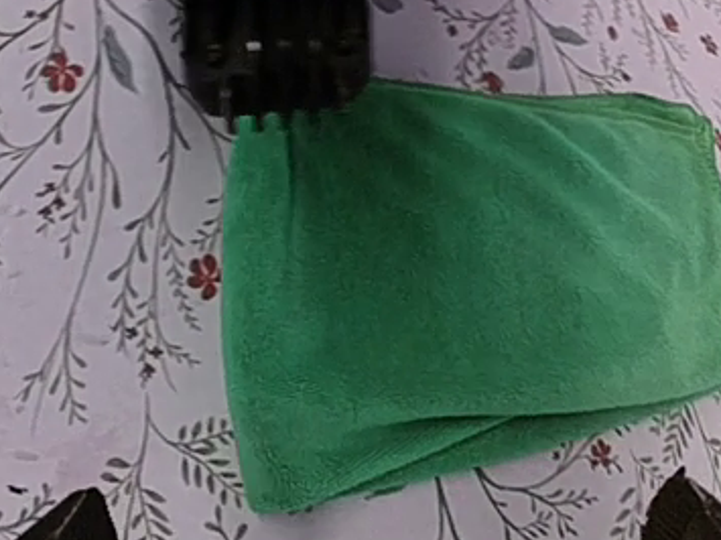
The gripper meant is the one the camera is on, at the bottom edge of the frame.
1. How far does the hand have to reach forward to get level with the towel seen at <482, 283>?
About 15.9 centimeters.
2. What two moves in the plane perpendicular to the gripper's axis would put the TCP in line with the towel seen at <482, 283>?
4.2 centimeters right; 6.3 centimeters down.
